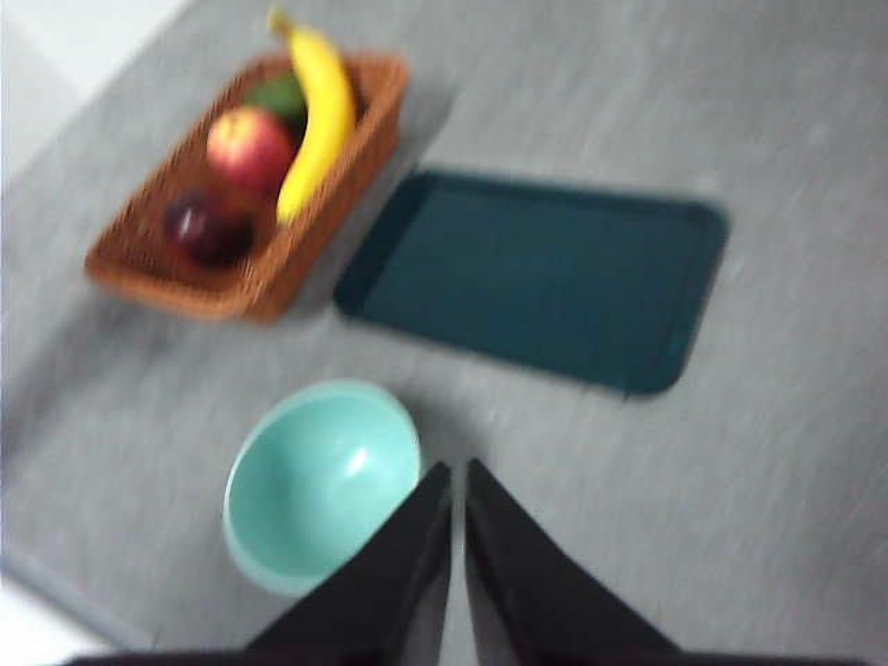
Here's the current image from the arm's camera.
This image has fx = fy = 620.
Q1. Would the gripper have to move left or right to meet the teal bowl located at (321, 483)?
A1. That's left.

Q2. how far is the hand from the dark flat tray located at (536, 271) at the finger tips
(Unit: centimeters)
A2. Roughly 34.4 centimetres.

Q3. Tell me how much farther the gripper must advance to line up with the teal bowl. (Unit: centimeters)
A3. Roughly 24.1 centimetres.

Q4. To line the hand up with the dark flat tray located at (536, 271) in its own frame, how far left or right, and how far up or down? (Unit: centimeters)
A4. The gripper should go 5.9 centimetres right and 5.2 centimetres down.

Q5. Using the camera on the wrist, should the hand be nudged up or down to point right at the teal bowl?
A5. Go down to aim at the teal bowl.

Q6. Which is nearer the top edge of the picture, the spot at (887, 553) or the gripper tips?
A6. The gripper tips are nearer the top of the picture than the spot at (887, 553).

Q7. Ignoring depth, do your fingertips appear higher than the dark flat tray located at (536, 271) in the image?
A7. No.

